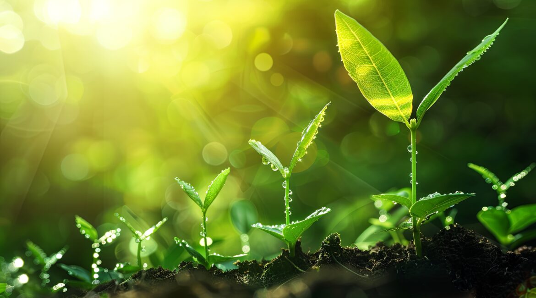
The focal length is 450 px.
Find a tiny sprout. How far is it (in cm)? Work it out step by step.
Position in the image: (399, 100)
Edges: (337, 10), (421, 254)
Span in pixels = √((421 - 337)² + (254 - 10)²) = 258 px
Physical span ≈ 8.2 cm
Distance from the camera = focal length · physical span / span in pixels = 450 · 8.2 / 258 = 14.3 cm
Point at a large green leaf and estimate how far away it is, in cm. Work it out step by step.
Position in the image: (374, 69)
Edges: (335, 12), (407, 123)
Span in pixels = √((407 - 335)² + (123 - 12)²) = 132 px
Physical span ≈ 4.2 cm
Distance from the camera = focal length · physical span / span in pixels = 450 · 4.2 / 132 = 14.3 cm
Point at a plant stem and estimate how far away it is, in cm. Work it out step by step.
Position in the image: (415, 192)
Edges: (412, 127), (418, 255)
Span in pixels = √((418 - 412)² + (255 - 127)²) = 128 px
Physical span ≈ 4.2 cm
Distance from the camera = focal length · physical span / span in pixels = 450 · 4.2 / 128 = 14.8 cm
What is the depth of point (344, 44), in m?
0.139
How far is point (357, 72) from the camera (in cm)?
14.4
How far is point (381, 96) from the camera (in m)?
0.148
